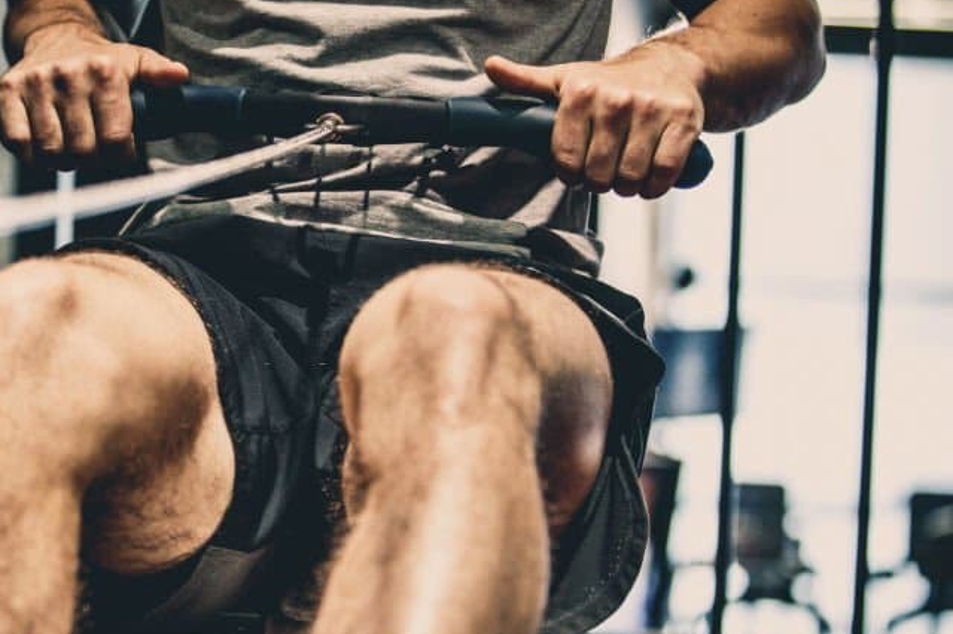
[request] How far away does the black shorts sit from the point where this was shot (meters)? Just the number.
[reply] 1.31
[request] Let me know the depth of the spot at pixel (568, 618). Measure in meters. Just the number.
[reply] 1.27
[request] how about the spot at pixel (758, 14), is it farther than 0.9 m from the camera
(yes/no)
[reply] Yes
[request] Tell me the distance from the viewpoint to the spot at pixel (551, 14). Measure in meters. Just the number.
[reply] 1.44
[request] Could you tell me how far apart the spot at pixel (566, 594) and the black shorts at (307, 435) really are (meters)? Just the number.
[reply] 0.21
